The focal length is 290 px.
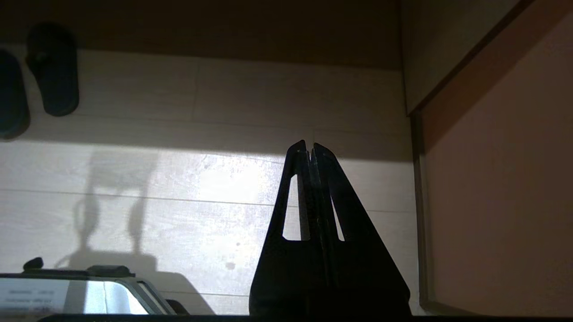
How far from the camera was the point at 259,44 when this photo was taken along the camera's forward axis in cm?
80.0

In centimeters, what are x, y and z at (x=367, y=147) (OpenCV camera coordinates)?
(20.0, -3.5, 72.6)

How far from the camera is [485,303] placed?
459mm

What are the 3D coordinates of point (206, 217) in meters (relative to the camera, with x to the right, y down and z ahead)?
(-0.186, 0.128, 0.659)

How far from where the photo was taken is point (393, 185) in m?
0.698

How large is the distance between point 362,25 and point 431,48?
0.258 metres

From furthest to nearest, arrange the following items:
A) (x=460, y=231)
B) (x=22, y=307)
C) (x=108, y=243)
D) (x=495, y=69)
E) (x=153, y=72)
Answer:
(x=153, y=72) → (x=108, y=243) → (x=460, y=231) → (x=495, y=69) → (x=22, y=307)

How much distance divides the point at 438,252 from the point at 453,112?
29.2cm

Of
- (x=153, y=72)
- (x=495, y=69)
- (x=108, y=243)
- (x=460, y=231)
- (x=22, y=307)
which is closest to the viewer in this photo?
(x=22, y=307)

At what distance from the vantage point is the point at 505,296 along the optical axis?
0.424 meters

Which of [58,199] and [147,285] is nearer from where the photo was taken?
[147,285]

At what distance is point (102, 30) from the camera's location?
789 mm

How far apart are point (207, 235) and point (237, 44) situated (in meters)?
0.512

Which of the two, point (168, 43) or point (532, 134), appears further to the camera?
point (168, 43)

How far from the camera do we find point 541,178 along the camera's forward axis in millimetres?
379

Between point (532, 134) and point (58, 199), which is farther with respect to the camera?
point (58, 199)

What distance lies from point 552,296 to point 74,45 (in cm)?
109.8

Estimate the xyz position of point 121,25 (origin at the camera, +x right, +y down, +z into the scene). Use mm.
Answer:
(-458, -376, 796)

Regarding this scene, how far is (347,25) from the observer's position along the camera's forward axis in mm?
834

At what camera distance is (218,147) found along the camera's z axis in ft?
2.323

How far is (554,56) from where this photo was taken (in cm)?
37.0

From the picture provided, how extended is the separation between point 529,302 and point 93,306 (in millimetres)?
581

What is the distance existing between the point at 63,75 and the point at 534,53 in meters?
0.964
